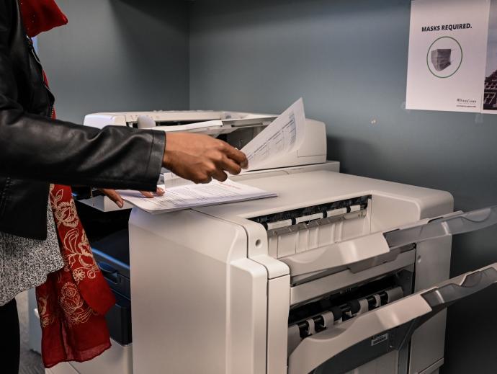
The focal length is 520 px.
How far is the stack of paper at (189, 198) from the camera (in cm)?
105.4
